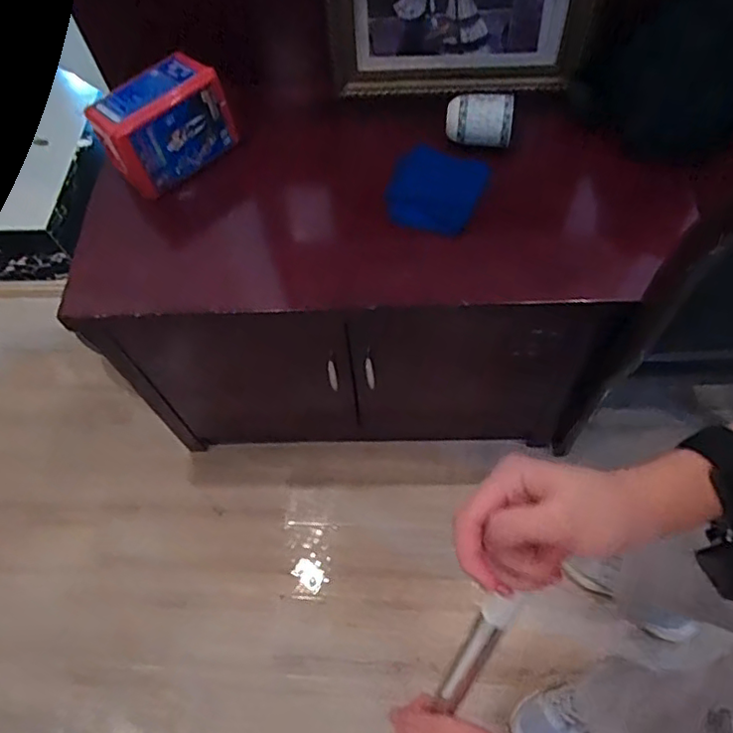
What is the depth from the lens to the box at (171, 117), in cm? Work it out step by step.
Edges: (110, 160), (223, 90)
Physical span across the view ≈ 22.7 cm
Apparent span = sqrt((223 - 110)^2 + (160 - 90)^2) = 133 px
Focal length ≈ 600 px
Distance = focal length * physical span / apparent span = 600 * 22.7 / 133 = 102.4 cm
